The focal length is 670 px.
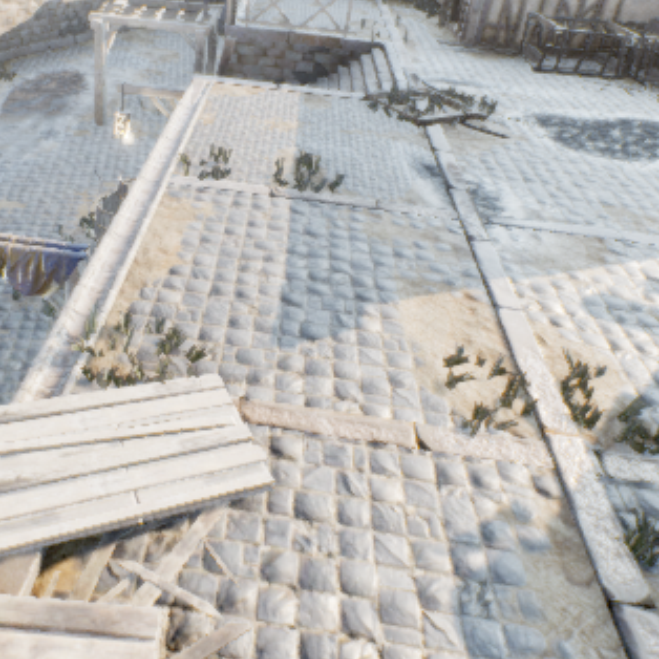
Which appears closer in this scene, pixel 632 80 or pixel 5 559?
pixel 5 559

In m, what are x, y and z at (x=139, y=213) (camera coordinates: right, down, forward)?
(-2.32, -1.42, 7.81)

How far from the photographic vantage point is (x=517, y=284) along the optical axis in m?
7.94

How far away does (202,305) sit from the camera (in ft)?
21.7

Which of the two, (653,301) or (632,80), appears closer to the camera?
(653,301)

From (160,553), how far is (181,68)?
72.5 ft

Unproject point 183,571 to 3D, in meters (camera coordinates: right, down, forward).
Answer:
(-0.95, 1.50, 4.41)

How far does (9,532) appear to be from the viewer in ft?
13.5

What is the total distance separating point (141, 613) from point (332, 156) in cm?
771

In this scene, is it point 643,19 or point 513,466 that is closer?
point 513,466

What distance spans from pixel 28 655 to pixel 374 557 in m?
2.22

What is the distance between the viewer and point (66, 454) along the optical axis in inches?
184

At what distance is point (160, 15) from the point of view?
16.8 meters

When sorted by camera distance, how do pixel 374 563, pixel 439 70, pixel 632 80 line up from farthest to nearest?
pixel 632 80
pixel 439 70
pixel 374 563

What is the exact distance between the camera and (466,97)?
12884 millimetres

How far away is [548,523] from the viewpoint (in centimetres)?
533

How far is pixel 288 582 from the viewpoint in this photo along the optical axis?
4.52 m

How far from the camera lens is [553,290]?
795 cm

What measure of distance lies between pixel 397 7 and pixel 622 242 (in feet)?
47.4

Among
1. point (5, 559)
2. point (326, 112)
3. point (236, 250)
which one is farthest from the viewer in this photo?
point (326, 112)

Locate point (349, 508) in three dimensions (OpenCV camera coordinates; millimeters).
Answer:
(100, 1231, 5057)

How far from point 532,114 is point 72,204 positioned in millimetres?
9715

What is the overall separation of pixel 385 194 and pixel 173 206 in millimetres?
3016
